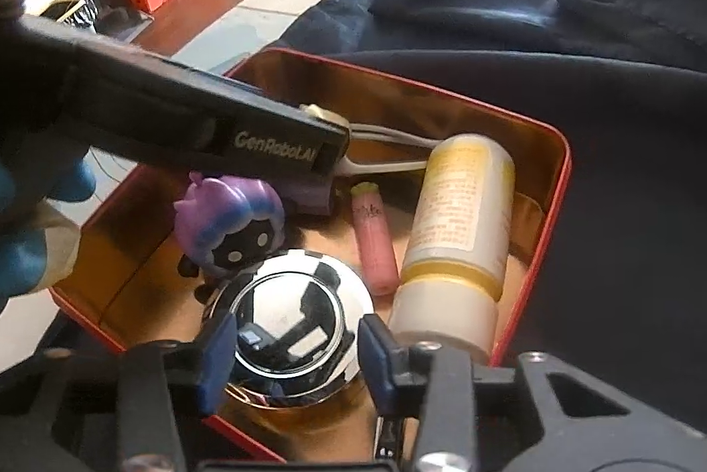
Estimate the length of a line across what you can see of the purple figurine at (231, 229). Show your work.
True size ≈ 5.1 cm
Edges: (174, 225), (284, 233)
Size in the image = sqrt((284 - 174)^2 + (233 - 225)^2) = 110 px
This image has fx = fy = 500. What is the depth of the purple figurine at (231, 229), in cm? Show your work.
Distance from the camera = focal length * true size / size in the image = 500 * 5.1 / 110 = 23.2 cm
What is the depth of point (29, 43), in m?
0.087
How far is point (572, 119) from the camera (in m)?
0.263
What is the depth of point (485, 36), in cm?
34.5
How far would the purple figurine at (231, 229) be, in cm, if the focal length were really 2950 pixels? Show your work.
Distance from the camera = focal length * true size / size in the image = 2950 * 5.1 / 110 = 136.8 cm
